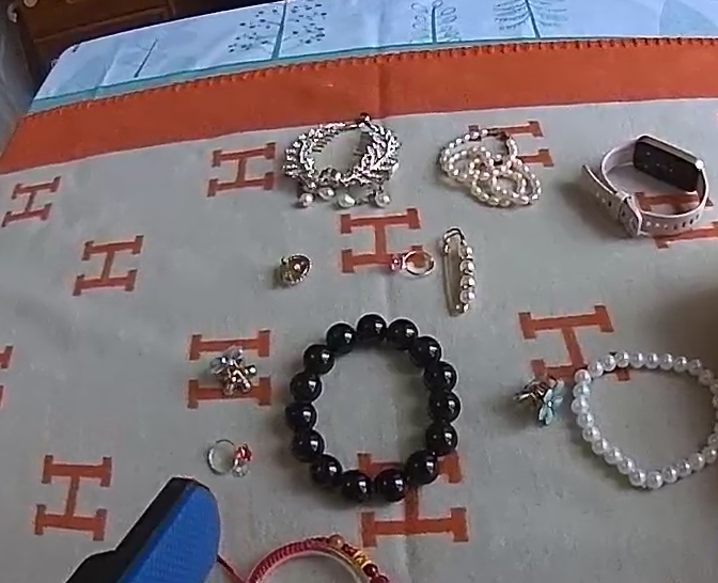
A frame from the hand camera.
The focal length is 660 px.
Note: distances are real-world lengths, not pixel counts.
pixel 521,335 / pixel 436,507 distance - 10 cm
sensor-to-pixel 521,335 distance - 32 cm
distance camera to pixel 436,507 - 27 cm
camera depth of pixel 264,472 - 30 cm
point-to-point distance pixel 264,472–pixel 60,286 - 20 cm
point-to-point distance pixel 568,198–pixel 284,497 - 23 cm
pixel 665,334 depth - 30 cm
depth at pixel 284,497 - 29 cm
